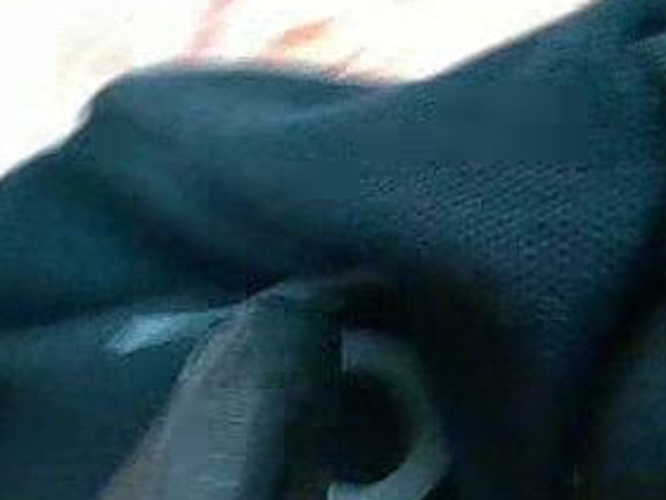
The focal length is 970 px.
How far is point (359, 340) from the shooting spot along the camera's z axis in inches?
4.21

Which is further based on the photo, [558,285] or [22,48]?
[22,48]

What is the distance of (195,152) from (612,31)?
0.056m

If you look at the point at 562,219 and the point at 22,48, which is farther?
the point at 22,48

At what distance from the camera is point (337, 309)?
0.337 feet

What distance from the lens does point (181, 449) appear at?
0.070 metres

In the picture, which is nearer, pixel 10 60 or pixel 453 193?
pixel 453 193

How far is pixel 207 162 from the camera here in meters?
0.121

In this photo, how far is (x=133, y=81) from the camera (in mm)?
150

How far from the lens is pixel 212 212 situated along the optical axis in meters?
0.120

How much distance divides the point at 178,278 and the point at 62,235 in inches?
0.83

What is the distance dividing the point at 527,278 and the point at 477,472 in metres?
0.027

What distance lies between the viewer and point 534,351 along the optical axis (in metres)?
0.079

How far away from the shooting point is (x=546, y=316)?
77mm

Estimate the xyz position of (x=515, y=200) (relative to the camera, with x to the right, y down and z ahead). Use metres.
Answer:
(0.016, -0.004, 0.083)

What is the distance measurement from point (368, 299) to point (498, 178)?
21 mm

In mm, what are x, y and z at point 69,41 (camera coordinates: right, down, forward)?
(-125, -101, 488)

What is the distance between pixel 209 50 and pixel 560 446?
1.117ft

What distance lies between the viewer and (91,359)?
12.5cm

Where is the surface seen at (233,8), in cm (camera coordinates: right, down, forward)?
(-4.1, -10.2, 42.1)
